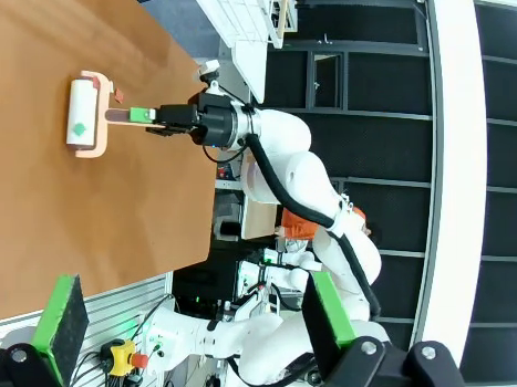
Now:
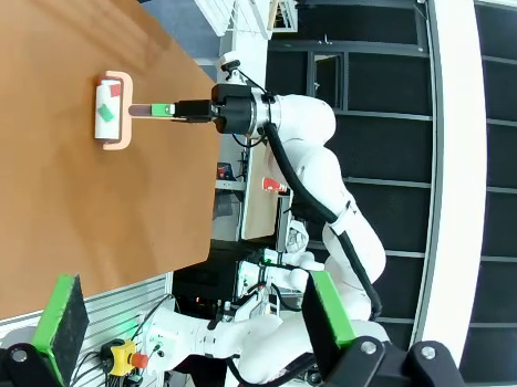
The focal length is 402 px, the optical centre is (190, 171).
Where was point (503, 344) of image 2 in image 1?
[503, 344]
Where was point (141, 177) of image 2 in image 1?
[140, 177]
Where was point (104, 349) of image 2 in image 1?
[104, 350]
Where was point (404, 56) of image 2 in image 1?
[404, 56]
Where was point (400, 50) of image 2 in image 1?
[400, 49]
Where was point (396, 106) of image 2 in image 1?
[396, 106]
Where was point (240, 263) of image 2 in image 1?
[240, 263]
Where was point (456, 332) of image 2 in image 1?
[456, 332]
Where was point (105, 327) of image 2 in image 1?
[105, 327]
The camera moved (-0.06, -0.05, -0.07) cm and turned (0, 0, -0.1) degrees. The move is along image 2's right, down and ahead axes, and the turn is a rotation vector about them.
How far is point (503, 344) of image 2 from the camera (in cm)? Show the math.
Same point in image 1: (503, 344)
Lens distortion: too large to triangulate
Estimated depth ≈ 254.0 cm
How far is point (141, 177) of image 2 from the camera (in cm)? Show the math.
Same point in image 1: (140, 177)
Lens distortion: small
Without the rotation = (140, 177) rotated by (0, 0, 0.1) degrees = (140, 177)
Shift in x = 140 − 141 = -1 px, too small to triangulate
Estimated depth ≈ 84.8 cm
